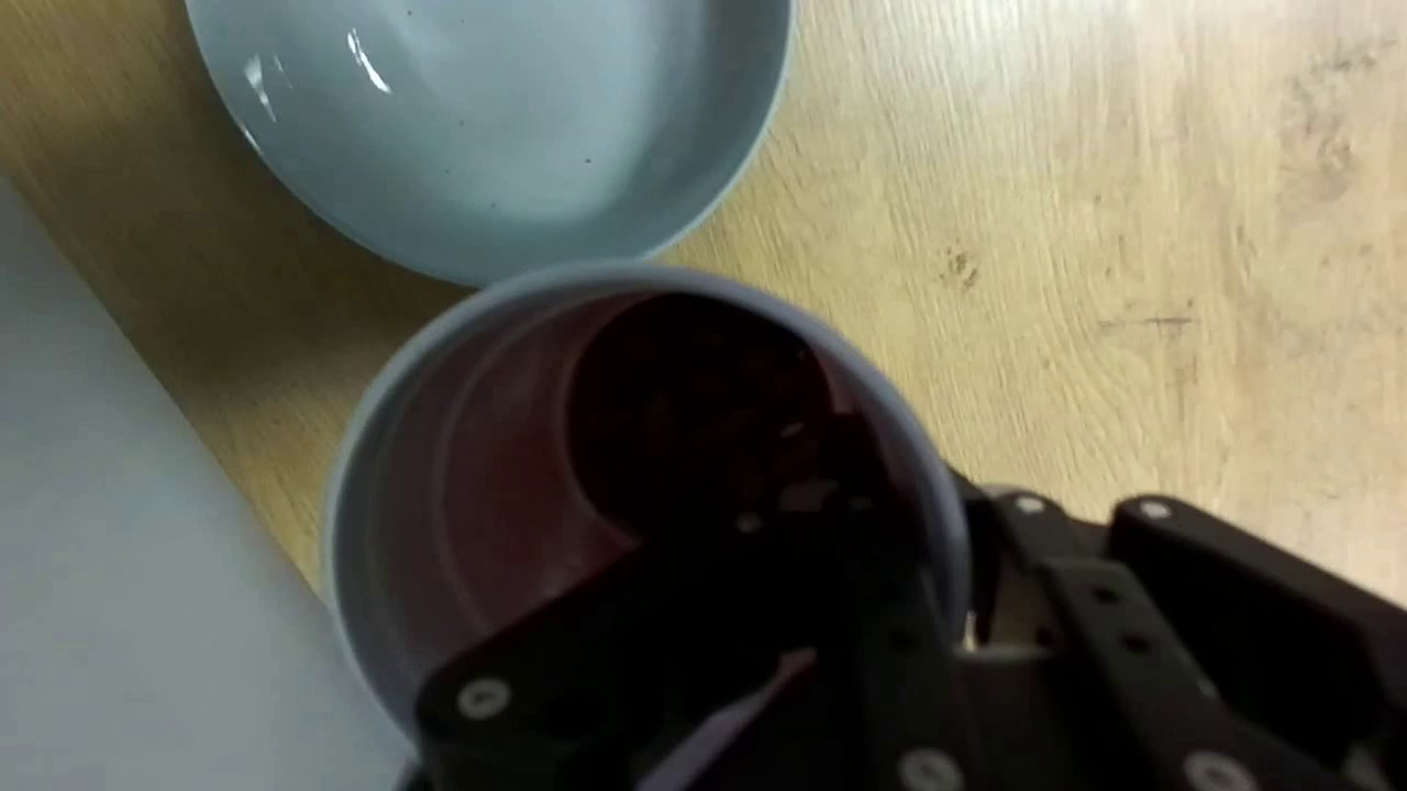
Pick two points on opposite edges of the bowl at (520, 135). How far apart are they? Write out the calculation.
Actual size ≈ 15.5 cm
Edge pixels: (250, 142), (757, 142)
Size in the image = 757 - 250 = 507 px
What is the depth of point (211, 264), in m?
0.324
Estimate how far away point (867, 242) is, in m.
0.341
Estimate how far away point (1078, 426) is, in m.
0.393
